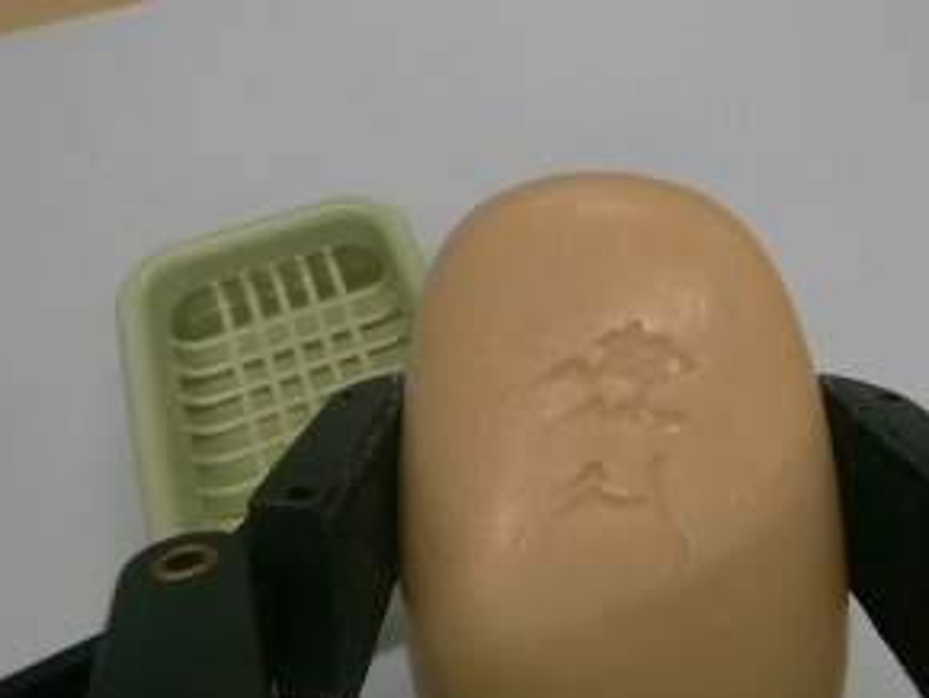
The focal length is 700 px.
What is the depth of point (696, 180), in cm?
26.2
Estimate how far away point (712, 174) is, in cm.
26.4
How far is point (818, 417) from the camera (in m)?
0.086
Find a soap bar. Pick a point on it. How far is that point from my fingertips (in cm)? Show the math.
Where the fingertips would meet: at (597, 430), depth ~ 11.4 cm
Soap bar: at (619, 513), depth ~ 7.5 cm
Forward = object depth - fingertip depth = 7.5 - 11.4 = -3.9 cm
Right of the fingertips ~ -0.1 cm
Down from the fingertips ~ 0.6 cm
Total distance = sqrt(forward**2 + right**2 + down**2) = sqrt((-3.9)**2 + (-0.1)**2 + 0.6**2) = 3.9 cm
